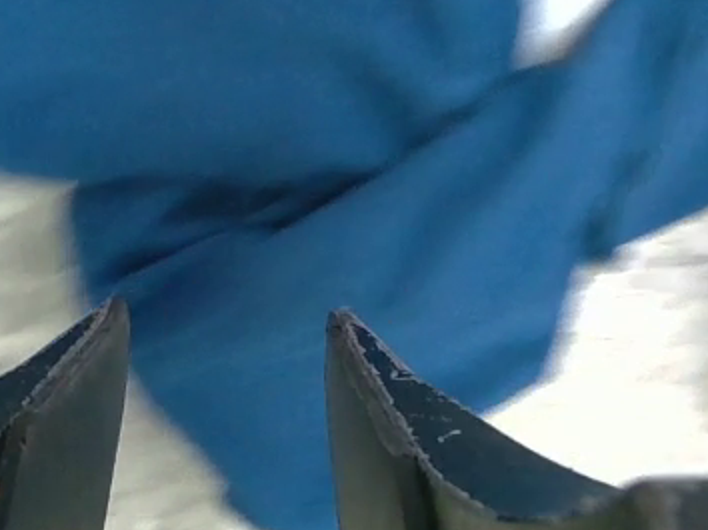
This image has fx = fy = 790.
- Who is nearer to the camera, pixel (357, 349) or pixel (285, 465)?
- When pixel (357, 349) and pixel (285, 465) are compared by distance to the camera, the closer is pixel (357, 349).
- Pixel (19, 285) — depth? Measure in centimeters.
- The camera is separated from pixel (19, 285) by 21.9 centimeters.
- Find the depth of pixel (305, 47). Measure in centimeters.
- The camera sees pixel (305, 47) at a depth of 21.5 centimeters.
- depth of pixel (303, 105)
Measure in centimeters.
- Seen from the camera, pixel (303, 105) lies at a depth of 21.8 centimeters.
